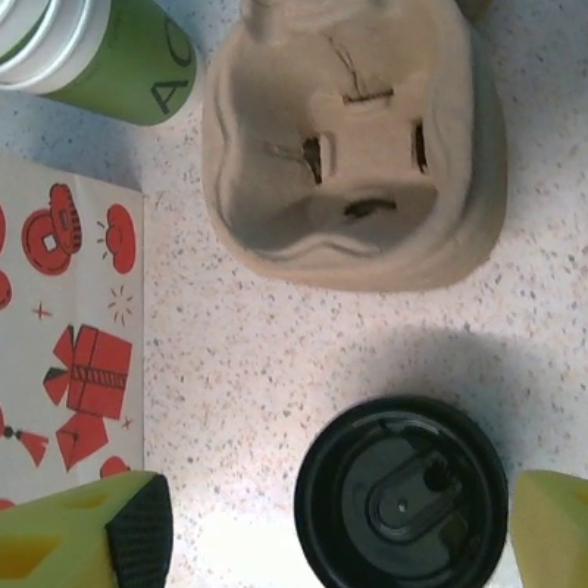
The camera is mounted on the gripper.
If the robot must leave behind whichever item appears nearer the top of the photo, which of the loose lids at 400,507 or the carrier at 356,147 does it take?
The loose lids.
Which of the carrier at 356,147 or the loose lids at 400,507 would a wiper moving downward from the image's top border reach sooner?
The carrier.
